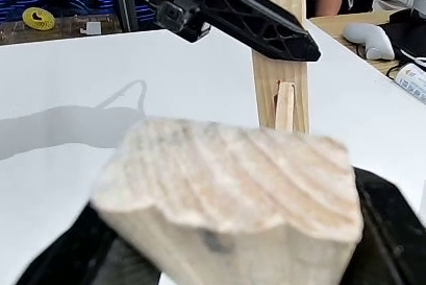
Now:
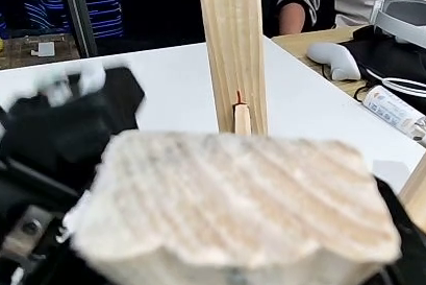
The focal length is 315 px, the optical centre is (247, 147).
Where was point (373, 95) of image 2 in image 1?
[405, 72]
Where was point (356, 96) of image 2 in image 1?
[388, 74]
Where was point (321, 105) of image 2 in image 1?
[354, 80]
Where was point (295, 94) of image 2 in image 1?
[330, 69]
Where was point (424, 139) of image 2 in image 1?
out of view
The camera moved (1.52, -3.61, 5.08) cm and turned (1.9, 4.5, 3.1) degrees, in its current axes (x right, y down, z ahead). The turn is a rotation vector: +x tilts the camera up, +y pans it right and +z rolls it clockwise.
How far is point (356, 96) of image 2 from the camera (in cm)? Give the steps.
Match in image 1: (388, 74)
Lens distortion: small
With the camera's turn undone = (388, 74) rotated by (-1.9, -4.5, -3.1) degrees = (355, 80)
Parallax in y = 80 - 96 = -16 px
Pixels from centre = 80 - 147 = -67 px
Depth = (focal length * move down - pixels from centre * move ahead) / parallax = (315 * (-3.61) - (-67) * 5.08) / (-16) = (-1137.15 - (-340.36)) / (-16) = -796.79 / (-16) = 49.8 cm
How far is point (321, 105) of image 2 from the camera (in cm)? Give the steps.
Match in image 1: (354, 80)
Lens distortion: small
With the camera's turn undone = (354, 80) rotated by (-1.9, -4.5, -3.1) degrees = (323, 87)
Parallax in y = 87 - 105 = -18 px
Pixels from centre = 87 - 147 = -60 px
Depth = (focal length * move down - pixels from centre * move ahead) / parallax = (315 * (-3.61) - (-60) * 5.08) / (-18) = (-1137.15 - (-304.8)) / (-18) = -832.35 / (-18) = 46.2 cm
